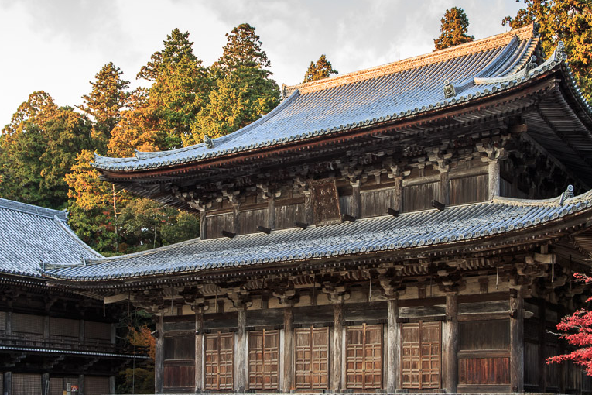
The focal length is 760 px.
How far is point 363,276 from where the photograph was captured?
21351 millimetres

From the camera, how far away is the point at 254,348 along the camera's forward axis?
24.0 meters

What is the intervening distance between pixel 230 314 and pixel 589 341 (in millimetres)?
11411

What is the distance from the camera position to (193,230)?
41581mm

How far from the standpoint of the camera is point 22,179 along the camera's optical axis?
5658cm

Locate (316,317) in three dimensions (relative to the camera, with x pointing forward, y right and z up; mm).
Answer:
(22810, 607, -3594)

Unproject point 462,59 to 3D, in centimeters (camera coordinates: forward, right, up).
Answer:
(2783, 614, 510)

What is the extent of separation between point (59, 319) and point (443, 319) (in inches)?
741

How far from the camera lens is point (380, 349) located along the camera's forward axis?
21337 millimetres

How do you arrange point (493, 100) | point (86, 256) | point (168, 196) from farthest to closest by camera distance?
point (86, 256) → point (168, 196) → point (493, 100)

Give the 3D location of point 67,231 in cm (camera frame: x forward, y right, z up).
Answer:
(3871, -1157, -170)

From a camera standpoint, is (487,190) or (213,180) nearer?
(487,190)

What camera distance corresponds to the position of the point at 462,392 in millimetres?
19595

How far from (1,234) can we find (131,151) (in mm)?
22174

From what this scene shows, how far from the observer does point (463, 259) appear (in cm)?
1928

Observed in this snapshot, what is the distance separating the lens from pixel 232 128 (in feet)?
161

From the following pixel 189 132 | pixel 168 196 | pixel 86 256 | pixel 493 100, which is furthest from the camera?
pixel 189 132

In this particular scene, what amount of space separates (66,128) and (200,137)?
1430 cm

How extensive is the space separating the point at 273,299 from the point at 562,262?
895 cm

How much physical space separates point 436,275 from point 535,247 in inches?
121

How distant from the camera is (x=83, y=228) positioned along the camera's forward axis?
4659 centimetres

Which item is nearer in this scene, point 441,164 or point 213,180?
point 441,164

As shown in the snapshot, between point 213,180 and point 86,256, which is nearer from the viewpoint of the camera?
point 213,180
